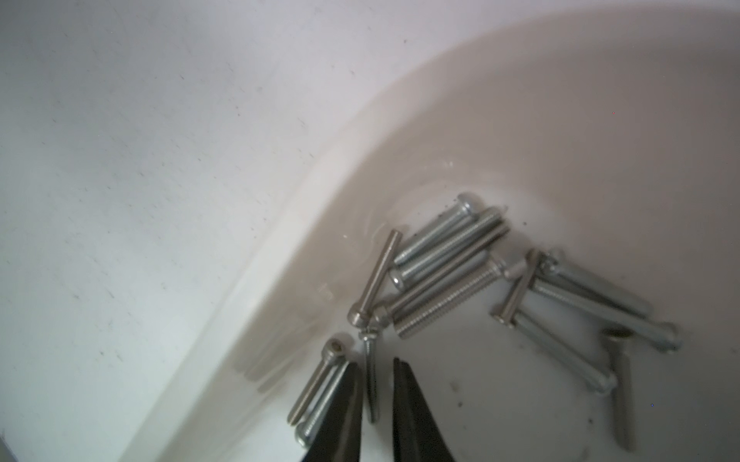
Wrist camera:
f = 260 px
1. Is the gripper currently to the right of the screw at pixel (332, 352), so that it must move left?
yes
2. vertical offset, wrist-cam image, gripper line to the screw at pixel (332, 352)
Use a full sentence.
The gripper's vertical error to the screw at pixel (332, 352), expressed in its own frame, is 0.2in up.
